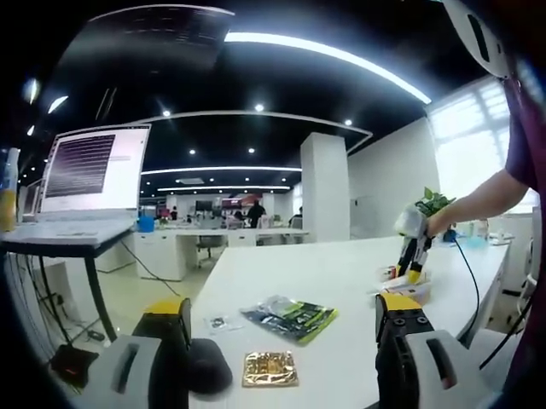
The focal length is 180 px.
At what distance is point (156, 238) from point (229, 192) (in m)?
3.598

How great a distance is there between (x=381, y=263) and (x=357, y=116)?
2.887 meters

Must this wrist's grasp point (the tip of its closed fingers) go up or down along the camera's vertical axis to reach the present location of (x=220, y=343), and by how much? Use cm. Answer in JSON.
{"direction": "down", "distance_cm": 13.6}

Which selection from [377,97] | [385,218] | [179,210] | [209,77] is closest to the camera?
[209,77]

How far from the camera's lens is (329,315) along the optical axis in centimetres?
28.3

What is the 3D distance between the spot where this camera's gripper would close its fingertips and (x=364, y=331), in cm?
21.1

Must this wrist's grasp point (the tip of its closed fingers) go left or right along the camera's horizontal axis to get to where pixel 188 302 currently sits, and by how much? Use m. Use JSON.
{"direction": "left", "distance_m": 0.060}

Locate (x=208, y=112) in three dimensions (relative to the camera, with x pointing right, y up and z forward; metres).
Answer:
(-1.162, 1.678, 2.408)

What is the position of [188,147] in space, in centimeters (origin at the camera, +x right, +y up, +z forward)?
(-218.5, 162.4, 370.8)

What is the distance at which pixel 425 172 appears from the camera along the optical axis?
6.500 feet

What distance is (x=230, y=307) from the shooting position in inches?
13.05

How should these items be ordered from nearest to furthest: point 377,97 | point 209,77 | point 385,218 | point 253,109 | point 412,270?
point 412,270 → point 209,77 → point 377,97 → point 253,109 → point 385,218

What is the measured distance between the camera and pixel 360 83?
5.824ft

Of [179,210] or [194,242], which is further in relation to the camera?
[179,210]

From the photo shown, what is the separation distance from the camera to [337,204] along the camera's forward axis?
10.067 feet

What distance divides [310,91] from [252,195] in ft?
11.353

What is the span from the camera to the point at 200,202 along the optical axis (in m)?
5.030

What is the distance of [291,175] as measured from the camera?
5531 millimetres

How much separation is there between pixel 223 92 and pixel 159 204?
4527 millimetres

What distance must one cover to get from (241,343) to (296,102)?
9.623 feet

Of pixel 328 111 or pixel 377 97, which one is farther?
pixel 328 111

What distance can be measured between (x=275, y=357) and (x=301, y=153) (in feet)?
12.355

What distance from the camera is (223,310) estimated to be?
1.032ft

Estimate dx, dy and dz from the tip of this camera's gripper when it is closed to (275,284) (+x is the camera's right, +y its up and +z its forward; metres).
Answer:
(-0.010, -0.141, 0.356)

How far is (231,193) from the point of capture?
218.74 inches

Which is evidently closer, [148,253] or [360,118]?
[148,253]

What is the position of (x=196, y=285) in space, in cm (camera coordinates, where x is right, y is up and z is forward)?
(-113.9, -95.3, 214.0)
